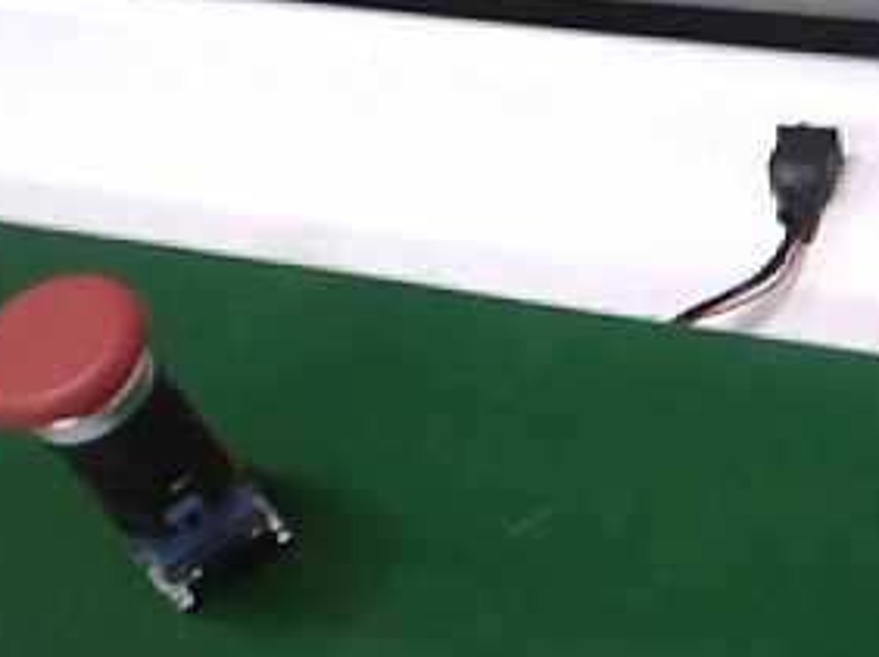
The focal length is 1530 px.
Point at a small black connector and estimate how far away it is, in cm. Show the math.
Location: (808, 160)
Edge pixels: (789, 232), (816, 126)
Apparent size = √((816 - 789)² + (232 - 126)²) = 109 px
Actual size ≈ 3.5 cm
Distance = focal length × actual size / apparent size = 1530 × 3.5 / 109 = 49.1 cm
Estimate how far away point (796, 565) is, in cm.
32.4
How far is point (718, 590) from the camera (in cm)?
32.4
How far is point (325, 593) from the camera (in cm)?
34.5
